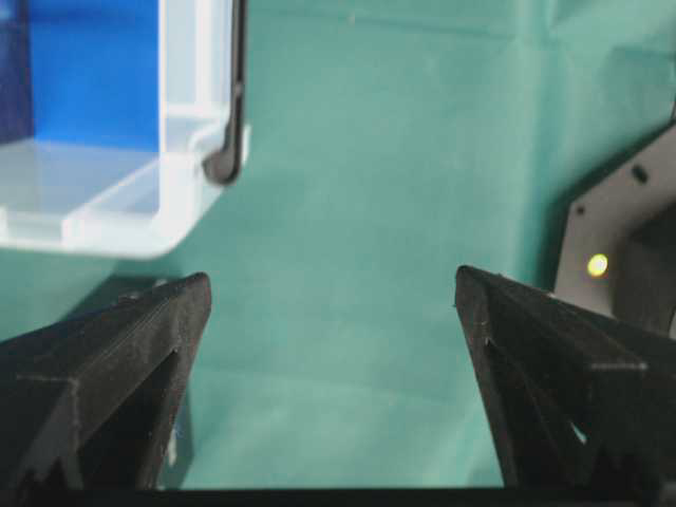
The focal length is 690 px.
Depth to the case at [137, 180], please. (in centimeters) 35.5 centimeters.
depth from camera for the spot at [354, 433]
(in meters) 0.495 meters.
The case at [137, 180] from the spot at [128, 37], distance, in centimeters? 10.1 centimeters.
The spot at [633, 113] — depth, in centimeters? 41.7 centimeters.
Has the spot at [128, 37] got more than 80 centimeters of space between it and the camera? Nope.
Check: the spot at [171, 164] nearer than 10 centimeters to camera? Nope.
